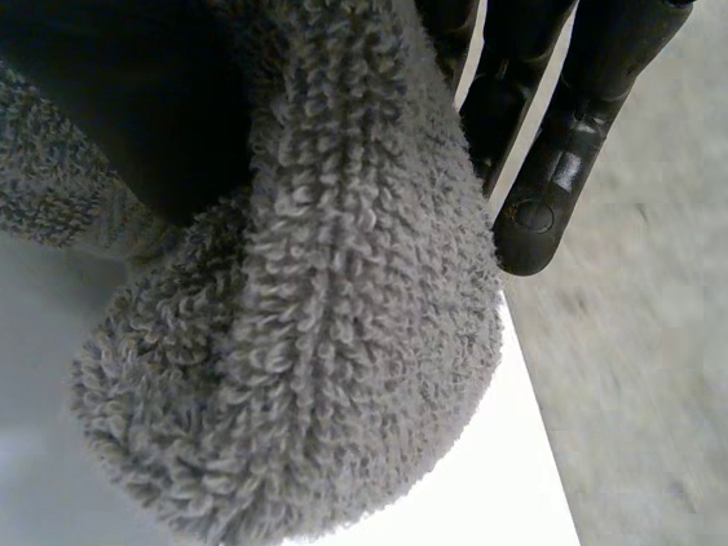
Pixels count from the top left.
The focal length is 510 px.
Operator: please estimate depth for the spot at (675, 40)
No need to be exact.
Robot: Somewhere near 55 cm.
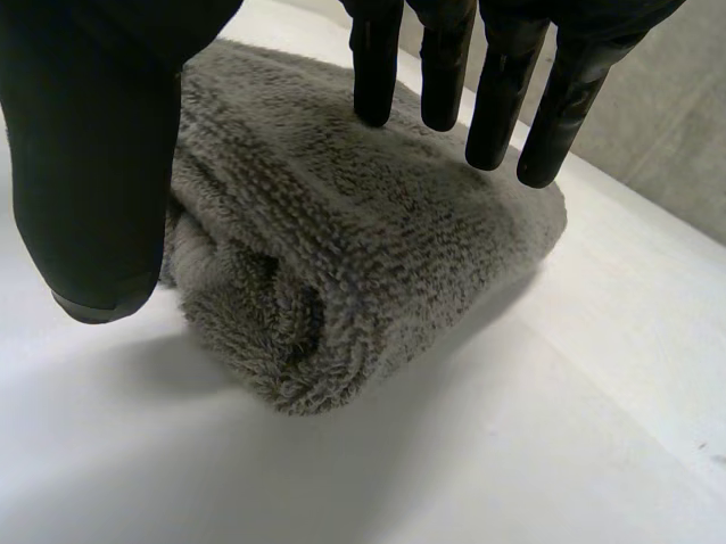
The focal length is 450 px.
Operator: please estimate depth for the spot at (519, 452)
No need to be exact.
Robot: Somewhere near 16 cm.
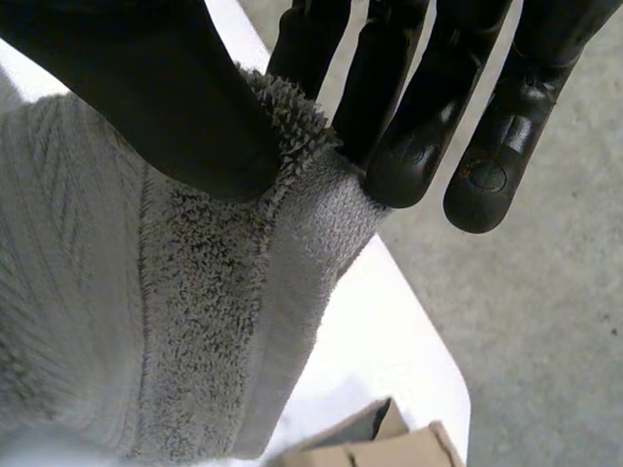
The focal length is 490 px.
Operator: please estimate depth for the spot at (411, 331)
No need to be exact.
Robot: Somewhere near 61 cm.
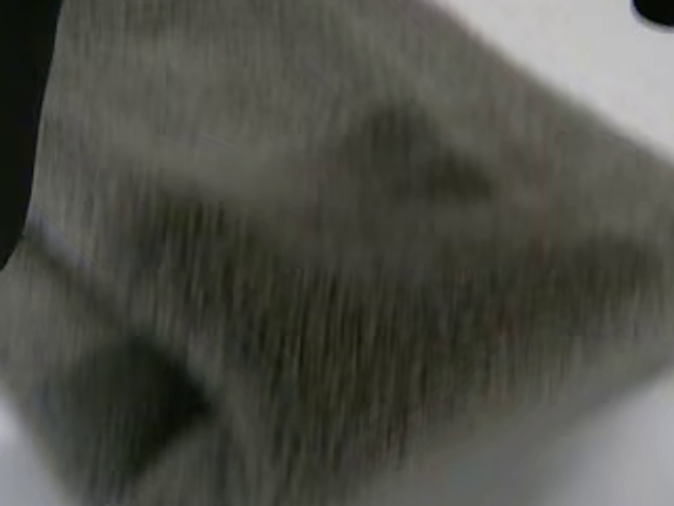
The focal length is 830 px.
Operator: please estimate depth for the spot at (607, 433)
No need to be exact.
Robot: Somewhere near 21 cm.
